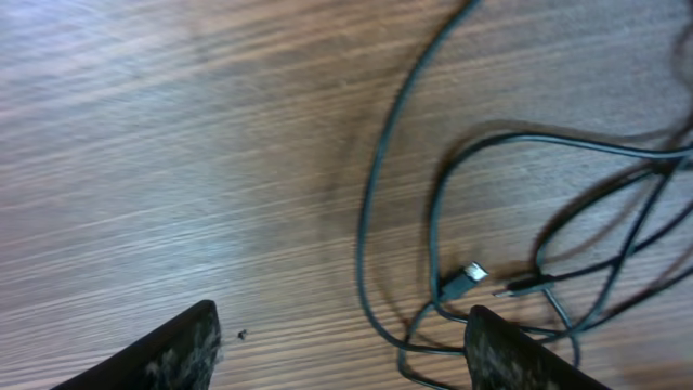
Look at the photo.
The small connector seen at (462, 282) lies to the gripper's right.
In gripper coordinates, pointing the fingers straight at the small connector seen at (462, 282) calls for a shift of 54 mm to the right and 35 mm down.
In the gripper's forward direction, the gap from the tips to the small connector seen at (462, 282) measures 57 mm.
